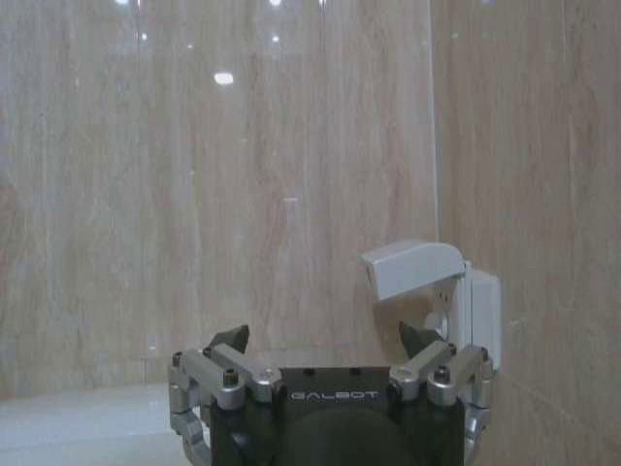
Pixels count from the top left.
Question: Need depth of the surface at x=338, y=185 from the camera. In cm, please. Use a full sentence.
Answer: The camera is separated from the surface at x=338, y=185 by 50.3 centimetres.

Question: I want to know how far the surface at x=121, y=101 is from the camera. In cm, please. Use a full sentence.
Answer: Seen from the camera, the surface at x=121, y=101 lies at a depth of 48.9 centimetres.

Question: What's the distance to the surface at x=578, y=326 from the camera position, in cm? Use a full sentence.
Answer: The z-distance from the camera to the surface at x=578, y=326 is 27.4 centimetres.

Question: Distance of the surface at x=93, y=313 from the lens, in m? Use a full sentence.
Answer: Along the camera's viewing axis, the surface at x=93, y=313 is 0.469 metres out.

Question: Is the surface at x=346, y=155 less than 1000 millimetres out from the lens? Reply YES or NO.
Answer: YES.

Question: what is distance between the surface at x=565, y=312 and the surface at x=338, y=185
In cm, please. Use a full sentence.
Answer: The distance from the surface at x=565, y=312 to the surface at x=338, y=185 is 31.1 centimetres.

